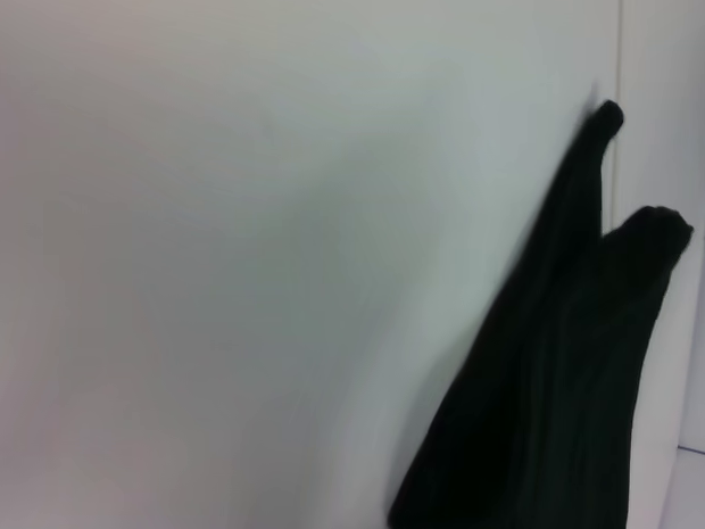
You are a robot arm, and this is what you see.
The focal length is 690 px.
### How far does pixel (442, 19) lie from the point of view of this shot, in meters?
0.161 m

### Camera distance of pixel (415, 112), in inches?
6.1 in

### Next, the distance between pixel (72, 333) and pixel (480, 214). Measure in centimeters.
13.9 cm

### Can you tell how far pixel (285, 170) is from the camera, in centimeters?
11.6 cm

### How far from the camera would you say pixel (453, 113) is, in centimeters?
17.4 cm

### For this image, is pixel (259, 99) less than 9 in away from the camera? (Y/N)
Y

